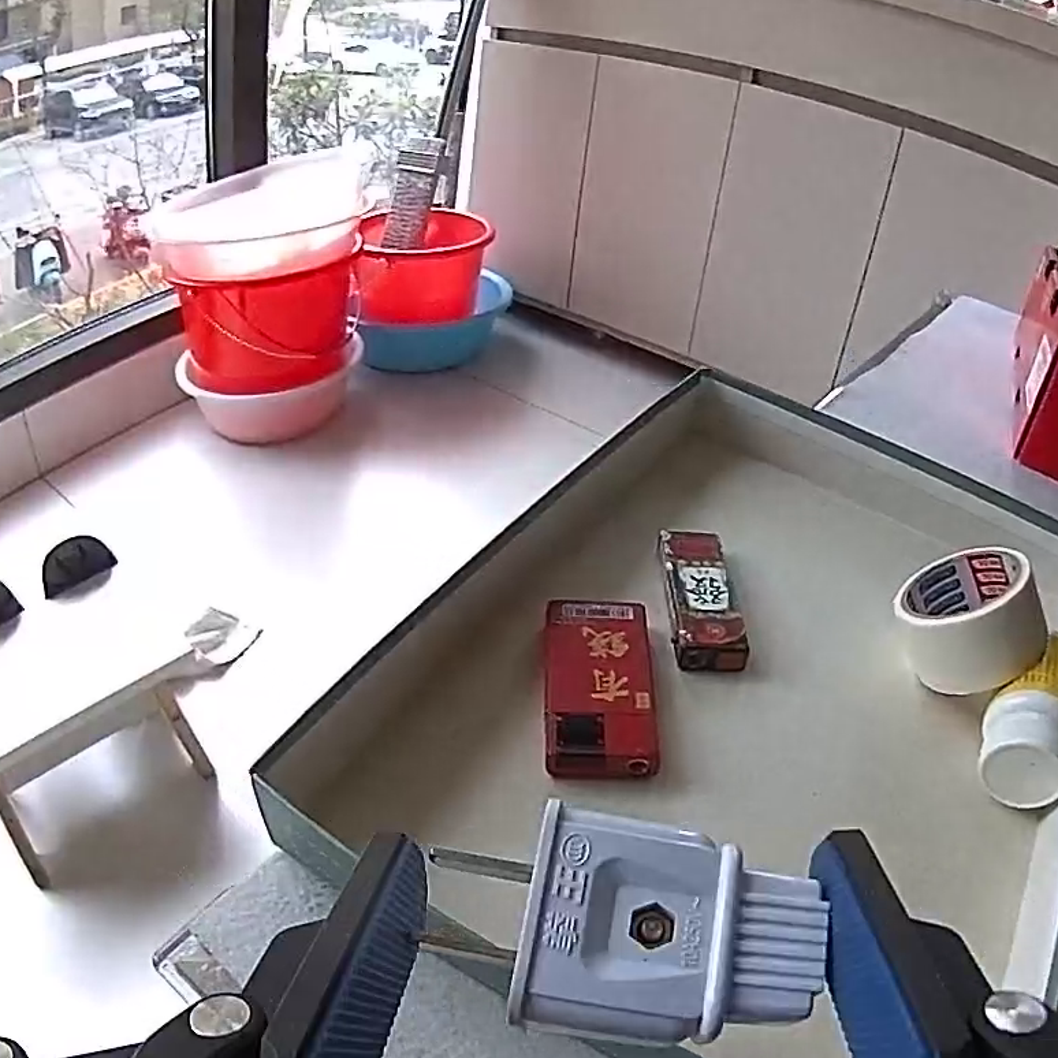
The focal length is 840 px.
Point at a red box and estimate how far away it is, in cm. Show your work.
Position in the image: (602, 721)
Endpoints: (546, 688), (652, 688)
Apparent span = 652 - 546 = 106 px
Actual span ≈ 3.3 cm
Distance from the camera = focal length * actual span / apparent span = 840 * 3.3 / 106 = 26.2 cm
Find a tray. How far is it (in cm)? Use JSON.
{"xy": [783, 752], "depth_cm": 26.5}
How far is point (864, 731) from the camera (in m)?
0.277
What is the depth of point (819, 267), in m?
1.278
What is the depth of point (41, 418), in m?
1.130
